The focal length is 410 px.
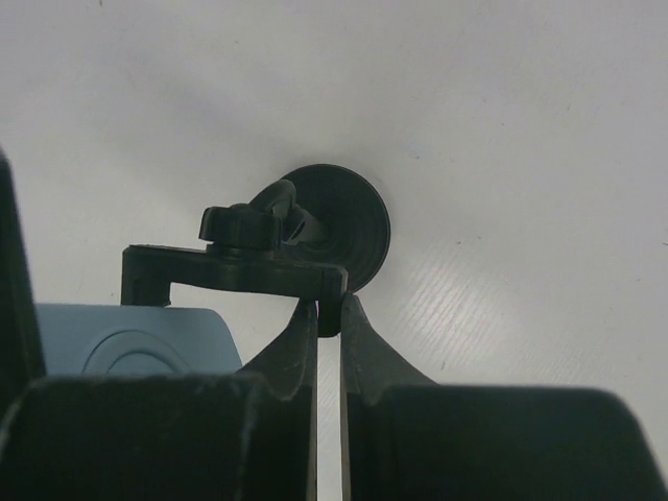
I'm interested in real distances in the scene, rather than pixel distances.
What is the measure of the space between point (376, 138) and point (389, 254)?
97 mm

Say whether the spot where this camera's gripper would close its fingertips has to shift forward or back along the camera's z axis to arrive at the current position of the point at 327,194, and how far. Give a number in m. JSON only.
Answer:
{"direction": "forward", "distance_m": 0.182}

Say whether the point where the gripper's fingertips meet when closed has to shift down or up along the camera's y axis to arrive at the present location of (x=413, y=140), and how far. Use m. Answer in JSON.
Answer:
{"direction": "up", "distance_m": 0.113}

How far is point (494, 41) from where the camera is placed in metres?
0.326

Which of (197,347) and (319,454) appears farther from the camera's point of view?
(319,454)

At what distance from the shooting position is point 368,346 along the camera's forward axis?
0.095m

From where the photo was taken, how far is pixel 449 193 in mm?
331

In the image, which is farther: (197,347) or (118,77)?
(118,77)

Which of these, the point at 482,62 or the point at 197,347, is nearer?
the point at 197,347

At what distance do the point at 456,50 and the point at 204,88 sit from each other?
0.216 meters

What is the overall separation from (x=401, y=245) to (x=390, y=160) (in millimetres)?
71

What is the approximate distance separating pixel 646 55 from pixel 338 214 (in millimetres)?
268

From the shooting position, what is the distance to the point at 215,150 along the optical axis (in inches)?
13.93

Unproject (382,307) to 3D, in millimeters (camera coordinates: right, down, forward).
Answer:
(39, 42, 339)

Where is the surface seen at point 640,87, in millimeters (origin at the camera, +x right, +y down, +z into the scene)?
(237, -131, 314)

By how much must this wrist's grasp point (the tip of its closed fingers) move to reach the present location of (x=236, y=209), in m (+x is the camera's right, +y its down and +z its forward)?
(-0.031, -0.033, -0.017)

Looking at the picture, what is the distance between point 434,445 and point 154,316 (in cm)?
12.7

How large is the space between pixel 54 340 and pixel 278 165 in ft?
0.871

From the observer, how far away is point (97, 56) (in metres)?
0.366

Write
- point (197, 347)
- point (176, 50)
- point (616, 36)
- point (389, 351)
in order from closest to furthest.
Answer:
point (389, 351) < point (197, 347) < point (616, 36) < point (176, 50)

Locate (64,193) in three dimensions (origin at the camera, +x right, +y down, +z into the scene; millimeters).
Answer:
(-250, -58, 372)

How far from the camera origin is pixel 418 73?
333 millimetres

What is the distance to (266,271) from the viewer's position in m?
0.129

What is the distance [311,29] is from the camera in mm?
343

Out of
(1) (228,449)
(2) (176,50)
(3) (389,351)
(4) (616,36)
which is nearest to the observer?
(1) (228,449)

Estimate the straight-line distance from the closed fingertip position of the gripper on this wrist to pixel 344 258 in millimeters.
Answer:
182

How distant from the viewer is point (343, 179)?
0.331 metres
